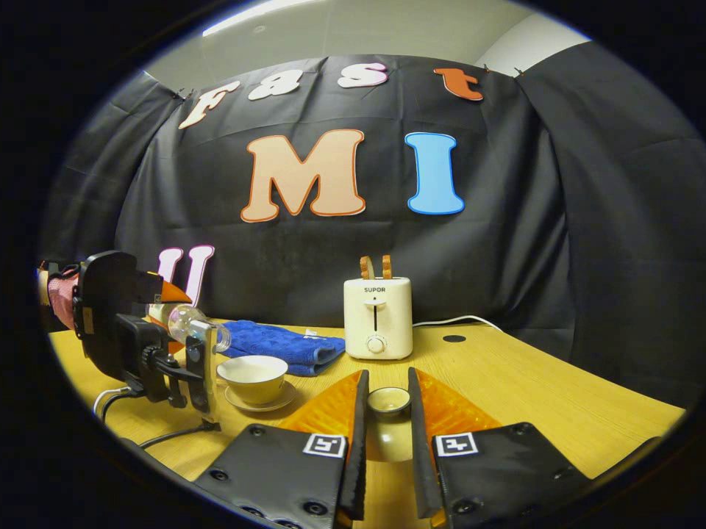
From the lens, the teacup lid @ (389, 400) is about 11 centimeters away.
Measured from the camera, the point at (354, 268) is 70 centimeters away.
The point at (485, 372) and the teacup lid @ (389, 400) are 29 centimeters apart.
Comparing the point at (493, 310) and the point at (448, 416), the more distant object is the point at (493, 310).
